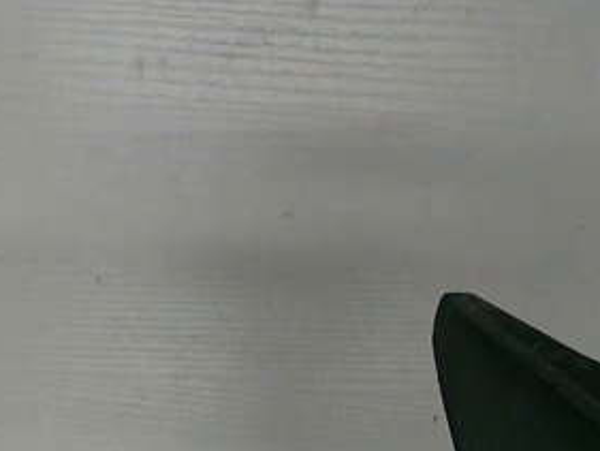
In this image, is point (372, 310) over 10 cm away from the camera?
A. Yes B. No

A

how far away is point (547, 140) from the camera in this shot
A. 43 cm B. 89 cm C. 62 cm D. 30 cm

D

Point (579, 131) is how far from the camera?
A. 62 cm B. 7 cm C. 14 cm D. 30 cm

D

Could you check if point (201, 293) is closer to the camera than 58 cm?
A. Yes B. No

A

